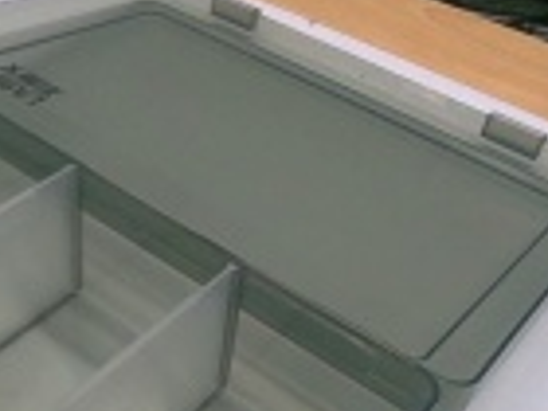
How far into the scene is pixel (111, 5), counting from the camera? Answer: 323 mm.
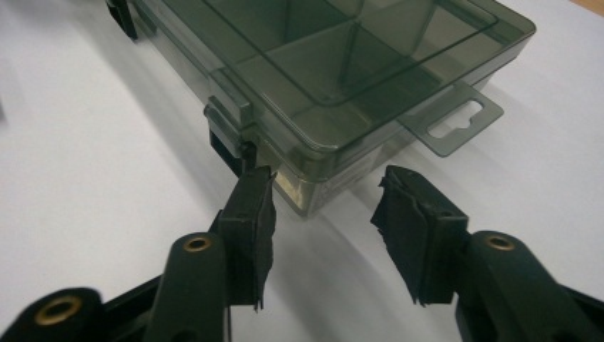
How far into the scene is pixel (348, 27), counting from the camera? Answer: 130 mm.
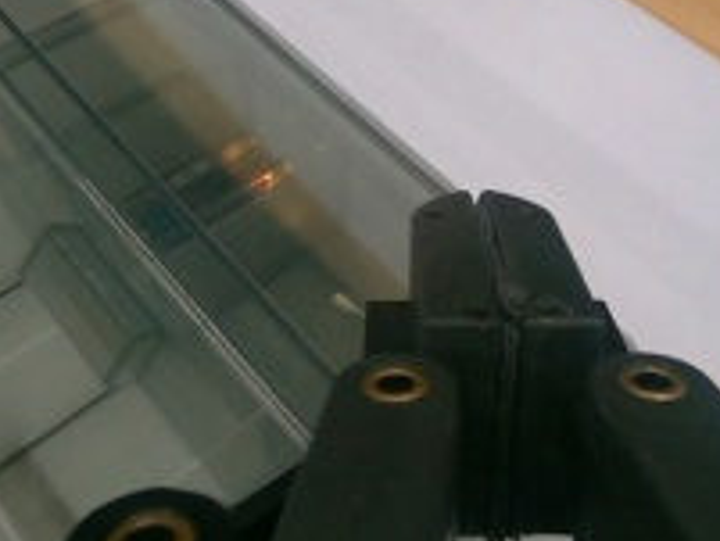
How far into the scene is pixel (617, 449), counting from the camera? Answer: 65 mm.
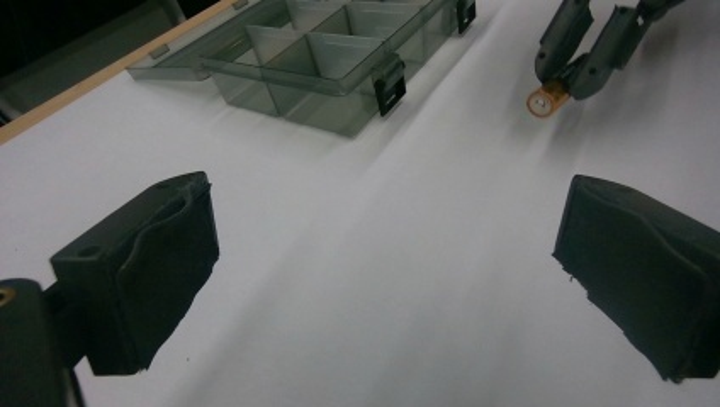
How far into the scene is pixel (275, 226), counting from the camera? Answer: 195 mm.
